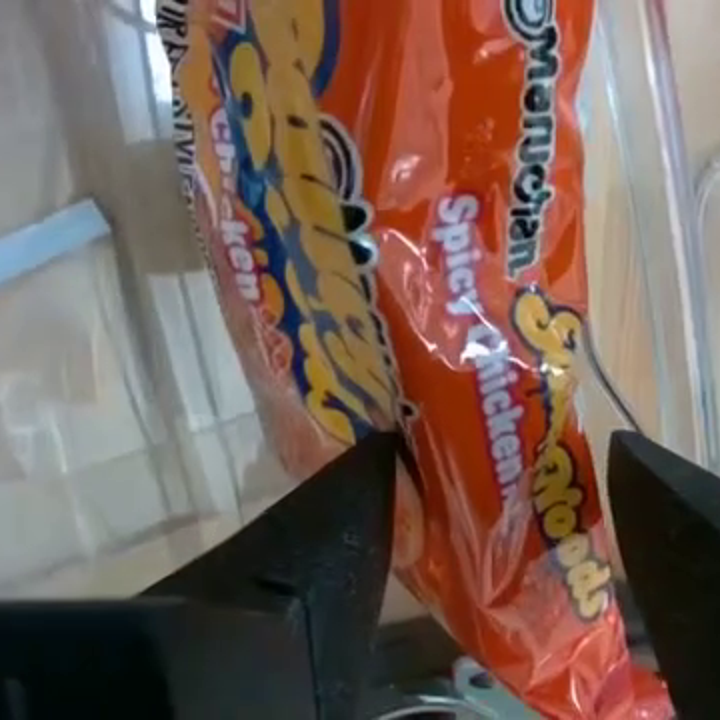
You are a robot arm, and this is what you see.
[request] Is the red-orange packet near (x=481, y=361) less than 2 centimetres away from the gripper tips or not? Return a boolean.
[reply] false
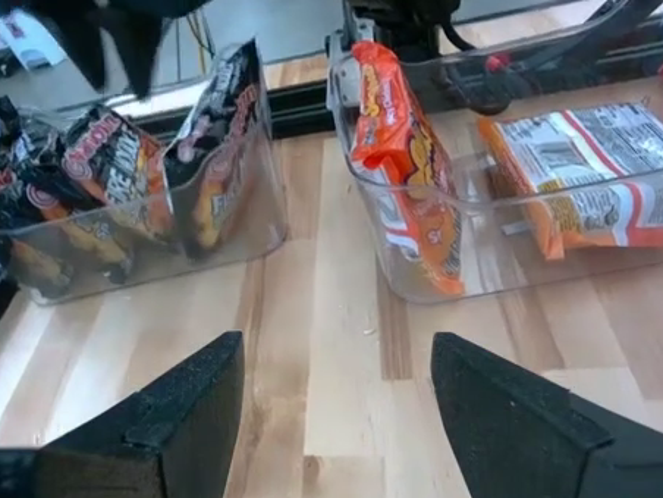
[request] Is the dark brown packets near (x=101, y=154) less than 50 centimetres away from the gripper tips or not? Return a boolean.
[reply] true
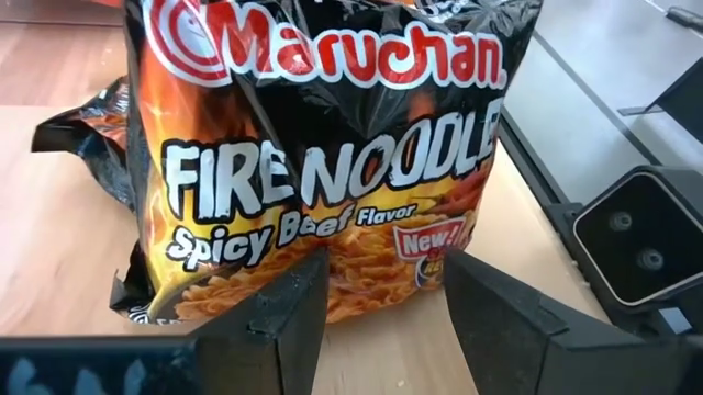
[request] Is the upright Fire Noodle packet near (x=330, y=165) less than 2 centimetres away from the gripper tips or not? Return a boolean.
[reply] false
